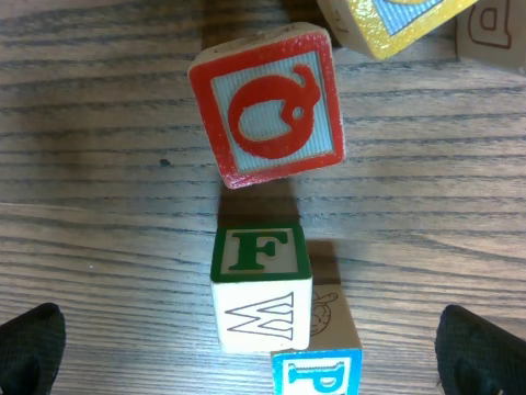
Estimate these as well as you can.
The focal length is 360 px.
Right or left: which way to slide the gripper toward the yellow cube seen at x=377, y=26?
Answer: right
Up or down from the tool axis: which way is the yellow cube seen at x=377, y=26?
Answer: up
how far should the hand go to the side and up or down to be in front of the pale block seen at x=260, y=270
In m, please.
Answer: 0.005 metres to the right, then 0.007 metres up
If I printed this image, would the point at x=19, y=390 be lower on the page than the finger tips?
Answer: yes
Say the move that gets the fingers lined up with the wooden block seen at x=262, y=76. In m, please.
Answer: 0.004 metres to the right, then 0.062 metres up
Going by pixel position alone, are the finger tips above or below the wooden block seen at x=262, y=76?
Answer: below
